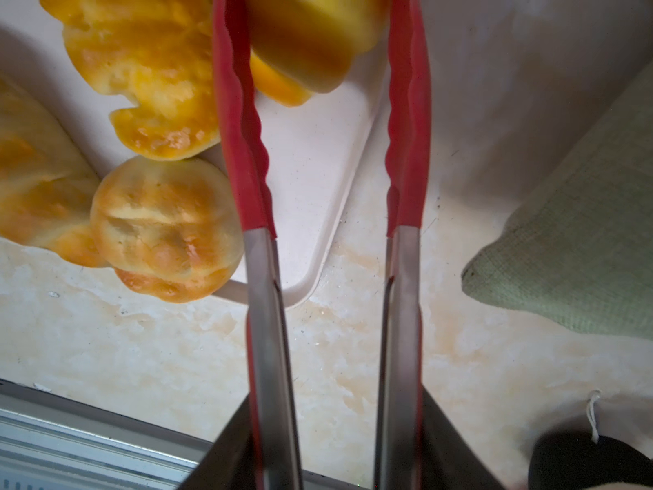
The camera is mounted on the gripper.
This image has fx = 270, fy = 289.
Operator: Should the hand be moved left or right to match up with the tray seen at (316, 135)?
Robot: Left
Operator: Ignoring left-right and up-down, how far ahead of the fingers along the approach axis is the tray seen at (316, 135)? (in centimeters)
Robot: Approximately 10.9 cm
Operator: In the camera on the hand, the tray seen at (316, 135) is how much up or down from the gripper center line? (in centimeters)
Robot: Up by 6.7 cm
